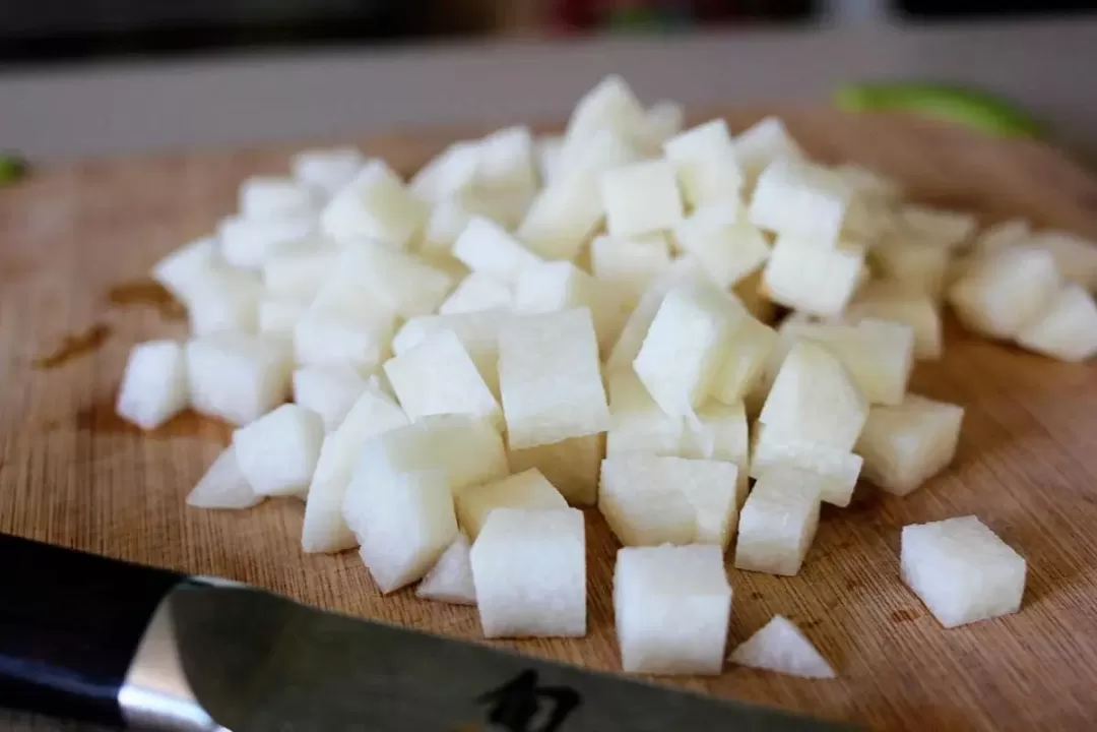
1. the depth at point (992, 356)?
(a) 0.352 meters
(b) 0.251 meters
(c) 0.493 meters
b
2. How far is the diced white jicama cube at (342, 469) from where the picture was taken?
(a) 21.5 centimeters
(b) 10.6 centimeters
a
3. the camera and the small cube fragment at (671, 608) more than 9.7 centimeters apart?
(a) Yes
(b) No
a
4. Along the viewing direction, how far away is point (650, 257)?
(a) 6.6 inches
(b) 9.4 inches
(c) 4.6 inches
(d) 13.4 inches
b
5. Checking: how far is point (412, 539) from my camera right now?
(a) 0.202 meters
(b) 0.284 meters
a
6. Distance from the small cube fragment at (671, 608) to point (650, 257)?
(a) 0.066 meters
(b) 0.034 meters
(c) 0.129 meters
a
